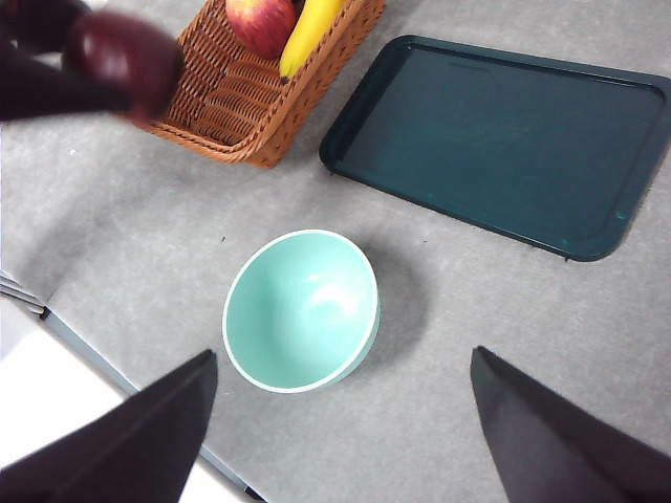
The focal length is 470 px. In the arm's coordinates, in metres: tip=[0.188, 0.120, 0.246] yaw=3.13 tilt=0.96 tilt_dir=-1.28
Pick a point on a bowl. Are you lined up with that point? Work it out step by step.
Bowl: at (303, 311)
Going straight down, the gripper lands at: (477, 460)
Gap right in the picture ≈ -0.122 m
Gap up in the picture ≈ 0.114 m
Picture right, in the arm's axes = (cos(yaw), sin(yaw)) = (cos(3.13), sin(3.13)) = (-1.000, 0.012)
Picture up, in the arm's axes = (-sin(yaw), cos(yaw)) = (-0.012, -1.000)
Move = gap right × picture right + gap up × picture up = -0.122 × (-1.000, 0.012) + 0.114 × (-0.012, -1.000) = (0.121, -0.115) m
Goal = tip + move = (0.188, 0.120) + (0.121, -0.115) = (0.309, 0.005) m
Length of the move = √(0.121² + (-0.115)²) = 0.167 m
Lined up (within 0.02 m)? 0.167 ≥ 0.02, so no
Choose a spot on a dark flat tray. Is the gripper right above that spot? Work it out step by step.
Dark flat tray: at (497, 143)
Going straight down, the gripper lands at: (477, 460)
Gap right in the picture ≈ 0.049 m
Gap up in the picture ≈ 0.238 m
Picture right, in the arm's axes = (cos(yaw), sin(yaw)) = (cos(3.13), sin(3.13)) = (-1.000, 0.012)
Picture up, in the arm's axes = (-sin(yaw), cos(yaw)) = (-0.012, -1.000)
Move = gap right × picture right + gap up × picture up = 0.049 × (-1.000, 0.012) + 0.238 × (-0.012, -1.000) = (-0.052, -0.237) m
Goal = tip + move = (0.188, 0.120) + (-0.052, -0.237) = (0.136, -0.117) m
Length of the move = √((-0.052)² + (-0.237)²) = 0.243 m
Lined up (within 0.02 m)? 0.243 ≥ 0.02, so no
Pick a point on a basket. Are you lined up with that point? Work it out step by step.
Basket: at (252, 104)
Going straight down, the gripper lands at: (477, 460)
Gap right in the picture ≈ -0.188 m
Gap up in the picture ≈ 0.358 m
Picture right, in the arm's axes = (cos(yaw), sin(yaw)) = (cos(3.13), sin(3.13)) = (-1.000, 0.012)
Picture up, in the arm's axes = (-sin(yaw), cos(yaw)) = (-0.012, -1.000)
Move = gap right × picture right + gap up × picture up = -0.188 × (-1.000, 0.012) + 0.358 × (-0.012, -1.000) = (0.184, -0.360) m
Goal = tip + move = (0.188, 0.120) + (0.184, -0.360) = (0.372, -0.240) m
Length of the move = √(0.184² + (-0.360)²) = 0.404 m
Lined up (within 0.02 m)? 0.404 ≥ 0.02, so no
